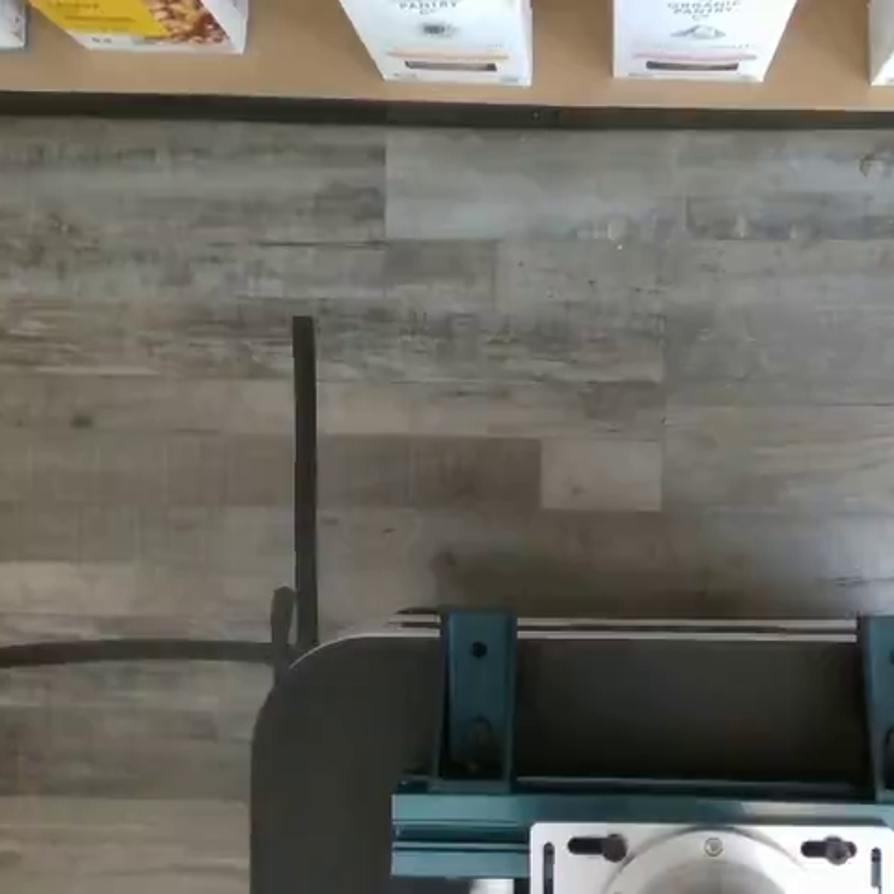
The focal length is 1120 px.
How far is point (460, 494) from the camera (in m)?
0.989
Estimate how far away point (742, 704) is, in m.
0.648
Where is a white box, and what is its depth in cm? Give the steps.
Position in the image: (459, 41)
Endpoints: (364, 42), (529, 42)
Apparent size = 529 - 364 = 165 px
True size ≈ 12.3 cm
Distance = focal length · true size / apparent size = 1120 · 12.3 / 165 = 83.5 cm
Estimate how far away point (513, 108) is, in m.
0.939
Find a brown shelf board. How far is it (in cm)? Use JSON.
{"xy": [306, 54], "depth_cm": 91.9}
